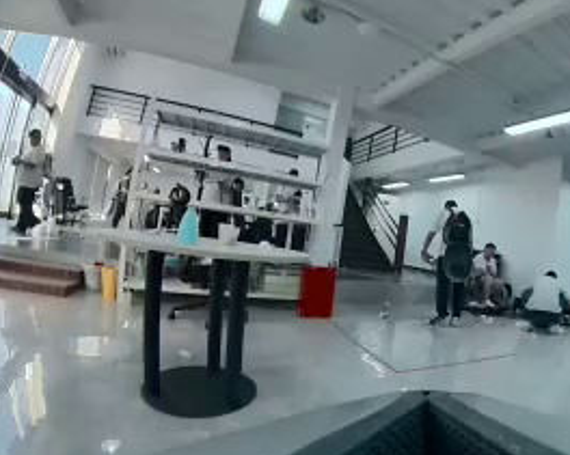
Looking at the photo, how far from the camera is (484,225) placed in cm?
524.7

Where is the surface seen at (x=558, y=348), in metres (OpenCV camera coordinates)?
(2.606, 1.261, 2.329)

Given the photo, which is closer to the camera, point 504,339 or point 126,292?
point 504,339

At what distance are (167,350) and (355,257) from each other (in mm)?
4774

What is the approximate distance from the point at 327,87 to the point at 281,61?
25.63 inches

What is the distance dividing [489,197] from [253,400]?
5.503 m

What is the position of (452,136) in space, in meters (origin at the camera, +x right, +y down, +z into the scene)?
(2.503, -1.477, 4.522)

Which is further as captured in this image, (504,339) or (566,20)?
(504,339)

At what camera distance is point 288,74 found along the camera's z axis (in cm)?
404.3

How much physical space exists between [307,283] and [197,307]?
1113mm

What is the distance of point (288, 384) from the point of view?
1.844 m

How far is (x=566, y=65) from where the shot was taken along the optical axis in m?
2.156

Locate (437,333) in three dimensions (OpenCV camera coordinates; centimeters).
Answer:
(149.7, 111.5, 299.3)

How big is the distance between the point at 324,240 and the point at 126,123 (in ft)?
23.712

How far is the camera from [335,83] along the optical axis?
4.103 m

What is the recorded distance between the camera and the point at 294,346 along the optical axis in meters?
2.517

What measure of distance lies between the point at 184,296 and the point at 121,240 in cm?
265.3

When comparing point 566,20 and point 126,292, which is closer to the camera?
point 566,20

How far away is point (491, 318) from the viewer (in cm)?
366.0

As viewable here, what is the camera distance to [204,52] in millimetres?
3835

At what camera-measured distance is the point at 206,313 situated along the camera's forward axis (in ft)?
10.574

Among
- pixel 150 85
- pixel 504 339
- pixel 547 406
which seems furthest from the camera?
pixel 150 85

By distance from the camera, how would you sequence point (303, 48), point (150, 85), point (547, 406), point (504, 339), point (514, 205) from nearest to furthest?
point (547, 406)
point (504, 339)
point (303, 48)
point (514, 205)
point (150, 85)
